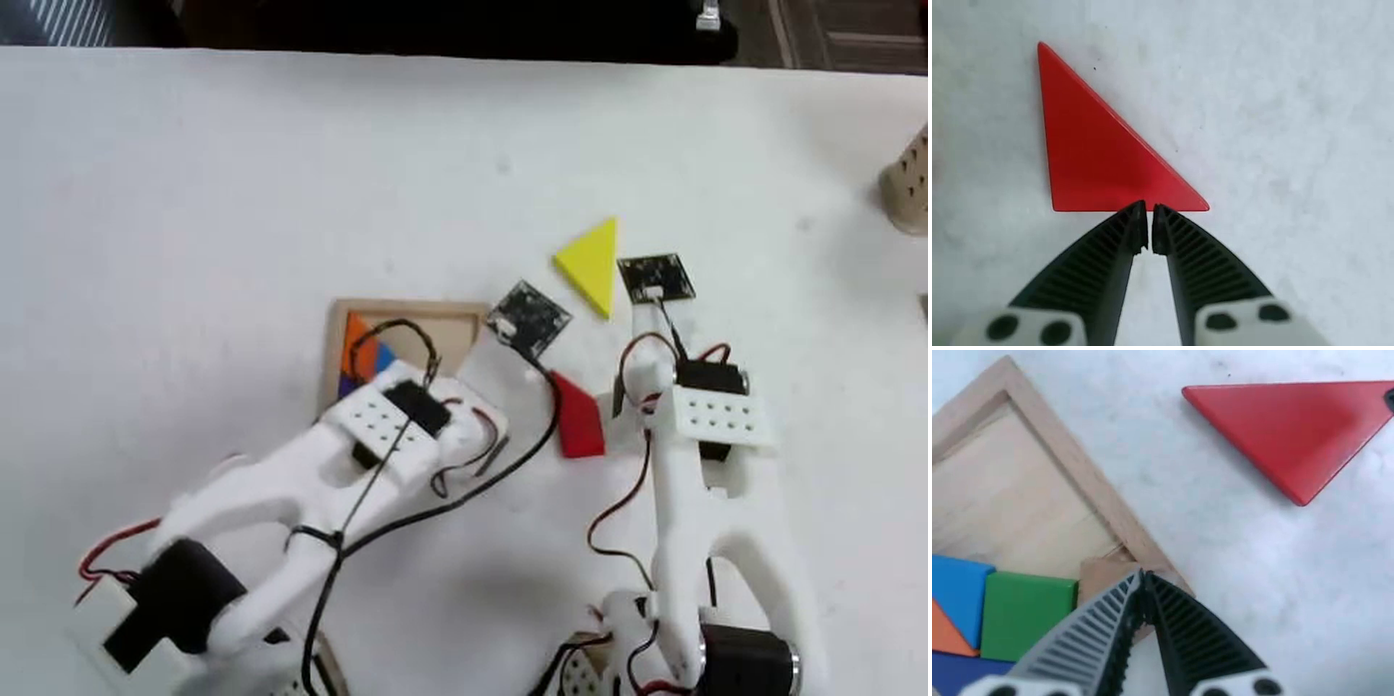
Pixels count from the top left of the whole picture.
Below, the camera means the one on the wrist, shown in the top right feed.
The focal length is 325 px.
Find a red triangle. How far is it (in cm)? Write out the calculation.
Pixel: (1091, 155)
Opposite edges: (1052, 199), (1126, 123)
Span in pixels = √((1126 - 1052)² + (199 - 123)²) = 106 px
True span ≈ 4.8 cm
Distance from the camera = focal length × true span / span in pixels = 325 × 4.8 / 106 = 14.7 cm
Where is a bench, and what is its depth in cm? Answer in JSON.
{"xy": [1279, 108], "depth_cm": 13.6}
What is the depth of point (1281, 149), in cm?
14.0
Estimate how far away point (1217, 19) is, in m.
0.128
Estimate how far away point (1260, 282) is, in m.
0.087
